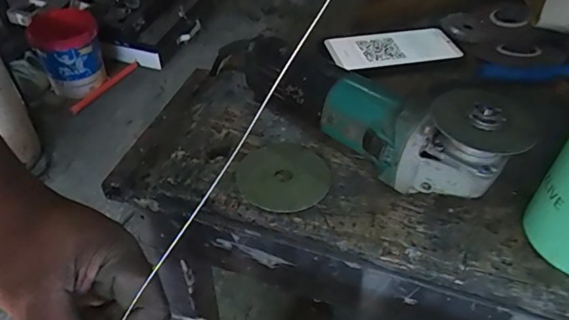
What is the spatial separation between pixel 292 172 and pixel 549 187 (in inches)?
7.92

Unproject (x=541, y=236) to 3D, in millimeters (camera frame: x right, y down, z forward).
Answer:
(196, 59, 358)

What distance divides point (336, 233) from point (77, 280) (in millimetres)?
200

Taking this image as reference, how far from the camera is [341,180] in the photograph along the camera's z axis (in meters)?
0.417

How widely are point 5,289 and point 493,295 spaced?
324mm

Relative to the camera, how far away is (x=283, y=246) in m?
0.396

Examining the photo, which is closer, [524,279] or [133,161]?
[524,279]

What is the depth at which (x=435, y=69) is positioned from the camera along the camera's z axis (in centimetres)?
54.0

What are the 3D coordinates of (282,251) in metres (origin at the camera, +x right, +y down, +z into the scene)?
(-0.001, 0.078, 0.401)

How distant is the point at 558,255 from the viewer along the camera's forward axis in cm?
35.0

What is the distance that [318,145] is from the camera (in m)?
0.445

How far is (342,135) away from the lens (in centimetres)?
41.3

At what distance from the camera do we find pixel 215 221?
1.333 ft

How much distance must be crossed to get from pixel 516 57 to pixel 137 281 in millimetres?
469

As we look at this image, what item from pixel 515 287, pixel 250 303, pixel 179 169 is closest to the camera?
pixel 515 287

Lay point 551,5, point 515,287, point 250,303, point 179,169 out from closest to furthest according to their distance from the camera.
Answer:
point 515,287
point 179,169
point 551,5
point 250,303

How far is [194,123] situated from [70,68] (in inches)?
46.06

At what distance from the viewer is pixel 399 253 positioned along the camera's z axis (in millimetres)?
371

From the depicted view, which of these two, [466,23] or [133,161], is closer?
[133,161]

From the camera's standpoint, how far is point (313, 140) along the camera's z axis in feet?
1.470

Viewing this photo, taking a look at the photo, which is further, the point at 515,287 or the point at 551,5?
the point at 551,5

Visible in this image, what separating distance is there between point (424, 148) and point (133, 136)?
50.36 inches

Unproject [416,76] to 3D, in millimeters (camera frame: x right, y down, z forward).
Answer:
(152, -96, 543)
